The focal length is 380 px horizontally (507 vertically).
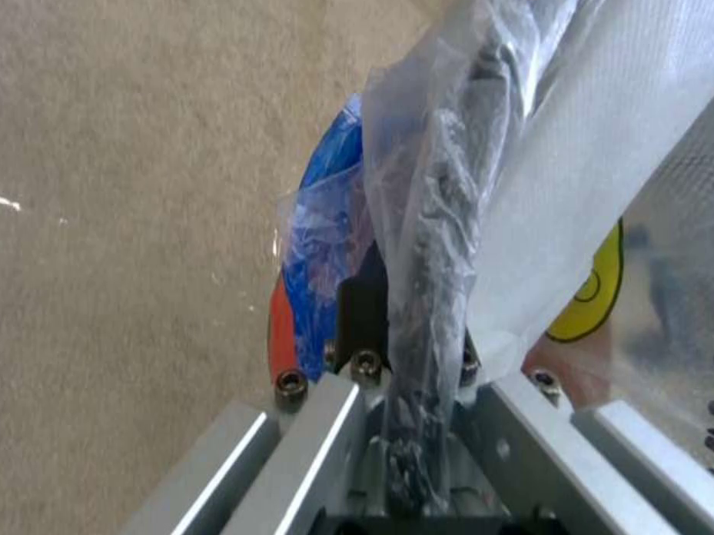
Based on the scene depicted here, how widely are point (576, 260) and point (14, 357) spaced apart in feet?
1.328

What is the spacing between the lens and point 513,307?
15.6 cm

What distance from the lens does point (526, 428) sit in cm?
7.3

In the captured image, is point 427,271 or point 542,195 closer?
point 427,271

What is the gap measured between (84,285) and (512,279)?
14.62 inches

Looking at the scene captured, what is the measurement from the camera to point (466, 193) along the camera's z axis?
0.297ft

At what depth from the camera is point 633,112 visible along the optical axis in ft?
0.401

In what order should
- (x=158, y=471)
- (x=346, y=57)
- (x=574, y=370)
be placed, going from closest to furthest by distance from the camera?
(x=574, y=370) < (x=158, y=471) < (x=346, y=57)

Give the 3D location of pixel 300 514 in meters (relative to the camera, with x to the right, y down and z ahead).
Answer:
(-0.009, 0.030, 0.061)

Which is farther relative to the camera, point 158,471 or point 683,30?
point 158,471

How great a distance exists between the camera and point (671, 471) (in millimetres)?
64

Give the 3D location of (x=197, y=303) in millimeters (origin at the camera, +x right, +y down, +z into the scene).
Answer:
(-173, 29, 408)

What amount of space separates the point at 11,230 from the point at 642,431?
1.429ft

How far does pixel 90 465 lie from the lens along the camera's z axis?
31.9 centimetres

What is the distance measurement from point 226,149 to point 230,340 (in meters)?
0.181

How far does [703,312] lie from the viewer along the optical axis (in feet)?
0.596

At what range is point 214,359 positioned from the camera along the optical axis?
1.330ft

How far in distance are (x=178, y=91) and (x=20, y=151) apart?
0.164 m

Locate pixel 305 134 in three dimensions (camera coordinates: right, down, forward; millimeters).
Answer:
(-76, -149, 559)

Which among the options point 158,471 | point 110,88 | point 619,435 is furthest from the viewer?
point 110,88

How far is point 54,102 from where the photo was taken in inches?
14.26

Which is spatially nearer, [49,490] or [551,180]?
[551,180]

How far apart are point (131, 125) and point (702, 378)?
49.2cm
